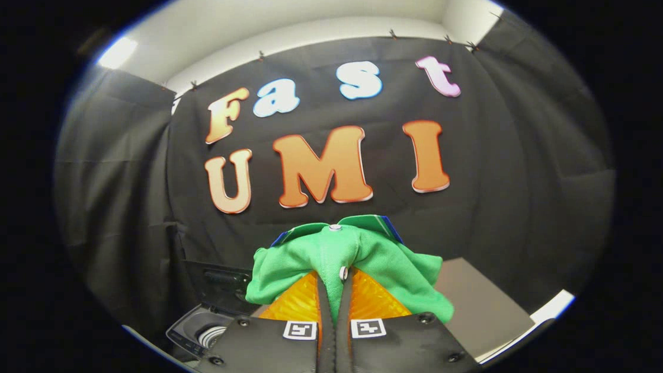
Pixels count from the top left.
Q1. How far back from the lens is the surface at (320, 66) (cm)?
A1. Close to 74.9 cm.

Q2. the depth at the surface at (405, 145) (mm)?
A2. It's roughly 655 mm from the lens.

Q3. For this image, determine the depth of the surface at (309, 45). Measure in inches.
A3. The depth is 30.5 in.

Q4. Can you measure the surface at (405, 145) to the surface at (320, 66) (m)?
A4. Around 0.600 m.

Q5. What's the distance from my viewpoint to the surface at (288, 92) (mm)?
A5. Its depth is about 774 mm.

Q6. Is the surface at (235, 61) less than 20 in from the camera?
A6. Nope.

